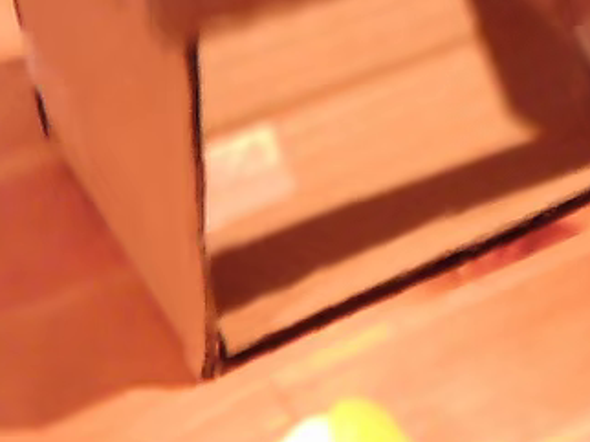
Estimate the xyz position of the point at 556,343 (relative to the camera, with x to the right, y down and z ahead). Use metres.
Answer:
(0.069, 0.032, 0.215)

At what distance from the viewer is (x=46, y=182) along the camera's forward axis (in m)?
0.24

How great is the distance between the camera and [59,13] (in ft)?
0.61

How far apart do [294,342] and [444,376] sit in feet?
0.13

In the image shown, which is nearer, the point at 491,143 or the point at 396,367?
the point at 396,367

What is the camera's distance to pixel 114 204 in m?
0.22

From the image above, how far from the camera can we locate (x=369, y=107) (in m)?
0.23

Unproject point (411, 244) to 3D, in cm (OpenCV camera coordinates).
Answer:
(3.2, 0.6, 22.4)

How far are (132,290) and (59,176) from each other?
1.88 inches

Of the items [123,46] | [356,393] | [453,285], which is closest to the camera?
[123,46]

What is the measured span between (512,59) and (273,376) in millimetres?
118

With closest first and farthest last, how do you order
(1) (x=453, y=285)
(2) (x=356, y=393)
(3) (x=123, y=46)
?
(3) (x=123, y=46)
(2) (x=356, y=393)
(1) (x=453, y=285)

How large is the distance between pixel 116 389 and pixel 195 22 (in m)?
0.10

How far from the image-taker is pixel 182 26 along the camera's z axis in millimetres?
131

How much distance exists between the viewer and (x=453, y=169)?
0.23m

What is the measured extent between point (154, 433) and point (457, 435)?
0.238 ft

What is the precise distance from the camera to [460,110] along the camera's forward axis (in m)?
0.24

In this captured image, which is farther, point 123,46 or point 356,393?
point 356,393

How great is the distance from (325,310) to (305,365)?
0.02 m

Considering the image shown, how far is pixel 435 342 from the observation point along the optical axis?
214 millimetres

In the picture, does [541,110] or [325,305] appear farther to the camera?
[541,110]

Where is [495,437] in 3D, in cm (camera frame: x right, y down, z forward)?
(4.9, 5.3, 19.6)

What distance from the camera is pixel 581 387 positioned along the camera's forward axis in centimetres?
20.6
